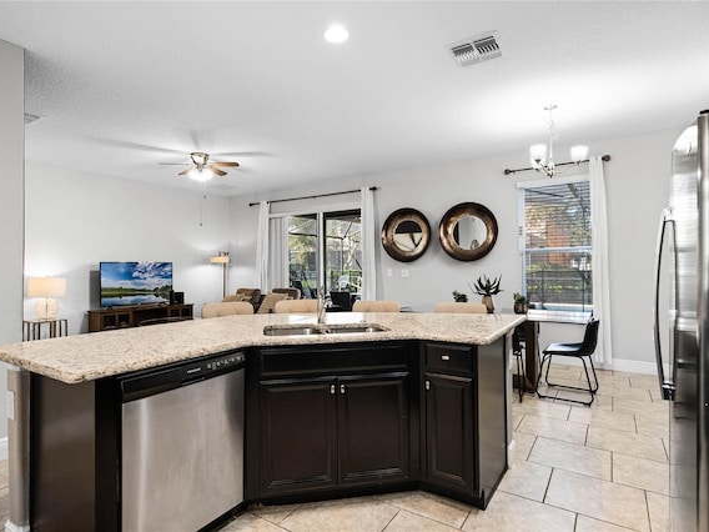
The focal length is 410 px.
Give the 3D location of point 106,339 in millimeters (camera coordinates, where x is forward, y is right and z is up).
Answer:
(2111, -1300, -383)

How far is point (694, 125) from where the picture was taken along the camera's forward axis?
1.42 meters

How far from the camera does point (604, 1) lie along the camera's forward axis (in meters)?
2.44

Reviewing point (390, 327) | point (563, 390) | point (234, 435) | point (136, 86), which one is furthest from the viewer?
point (563, 390)

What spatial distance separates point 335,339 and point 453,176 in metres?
4.52

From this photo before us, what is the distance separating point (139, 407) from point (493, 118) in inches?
161

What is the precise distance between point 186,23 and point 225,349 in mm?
2059

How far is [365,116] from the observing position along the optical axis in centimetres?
420

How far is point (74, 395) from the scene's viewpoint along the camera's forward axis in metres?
1.61

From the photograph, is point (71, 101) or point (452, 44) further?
point (71, 101)

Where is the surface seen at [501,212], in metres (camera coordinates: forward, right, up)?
(5.70, 2.01, 0.73)

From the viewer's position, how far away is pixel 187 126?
4.38 m

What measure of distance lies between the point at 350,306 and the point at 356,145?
2.56 m

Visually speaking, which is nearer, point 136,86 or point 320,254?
point 136,86

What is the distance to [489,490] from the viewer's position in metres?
2.28

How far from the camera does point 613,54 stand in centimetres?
301

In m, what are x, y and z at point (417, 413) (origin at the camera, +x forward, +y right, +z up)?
(2.28, 0.35, -0.82)

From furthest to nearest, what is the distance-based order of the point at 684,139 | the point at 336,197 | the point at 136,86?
the point at 336,197 → the point at 136,86 → the point at 684,139

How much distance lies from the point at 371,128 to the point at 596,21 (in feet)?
7.65

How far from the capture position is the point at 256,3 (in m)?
2.36

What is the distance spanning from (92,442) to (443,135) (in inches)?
175

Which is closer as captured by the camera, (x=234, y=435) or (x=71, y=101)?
(x=234, y=435)

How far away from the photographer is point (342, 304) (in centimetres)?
655
